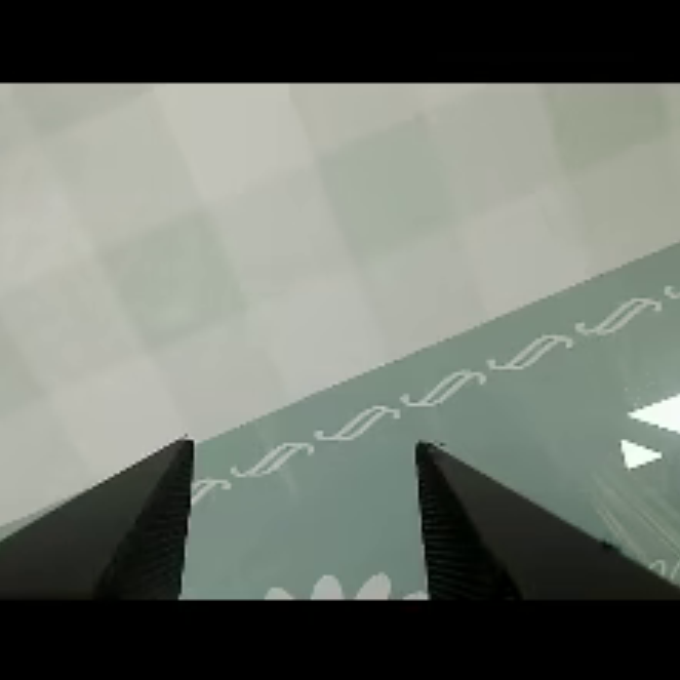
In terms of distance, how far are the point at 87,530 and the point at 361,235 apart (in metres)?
0.18

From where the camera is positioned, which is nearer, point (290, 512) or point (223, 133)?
point (223, 133)

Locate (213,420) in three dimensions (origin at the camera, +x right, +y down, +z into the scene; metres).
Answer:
(-0.046, 0.029, 0.267)

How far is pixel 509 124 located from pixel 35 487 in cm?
21.0

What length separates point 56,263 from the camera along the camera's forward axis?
0.796 ft

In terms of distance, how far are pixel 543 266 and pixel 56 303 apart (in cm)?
16.9

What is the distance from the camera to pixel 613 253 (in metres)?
0.27

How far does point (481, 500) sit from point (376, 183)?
0.559ft

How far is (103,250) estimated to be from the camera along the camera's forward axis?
24.4 cm

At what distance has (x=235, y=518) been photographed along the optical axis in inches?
11.06

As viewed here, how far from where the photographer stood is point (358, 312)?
26.2cm

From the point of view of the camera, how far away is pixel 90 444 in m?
0.26

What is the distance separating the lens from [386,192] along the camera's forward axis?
0.821 ft

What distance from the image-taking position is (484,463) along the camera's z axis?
0.29 metres

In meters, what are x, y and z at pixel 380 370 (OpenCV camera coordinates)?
(0.015, 0.011, 0.270)

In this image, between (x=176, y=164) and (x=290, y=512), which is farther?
(x=290, y=512)

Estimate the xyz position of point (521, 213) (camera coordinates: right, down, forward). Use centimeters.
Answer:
(6.3, -4.4, 25.9)

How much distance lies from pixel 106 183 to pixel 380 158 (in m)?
0.09

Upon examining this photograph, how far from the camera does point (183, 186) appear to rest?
241 millimetres

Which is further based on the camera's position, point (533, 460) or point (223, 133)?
point (533, 460)

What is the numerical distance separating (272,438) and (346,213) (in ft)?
0.28
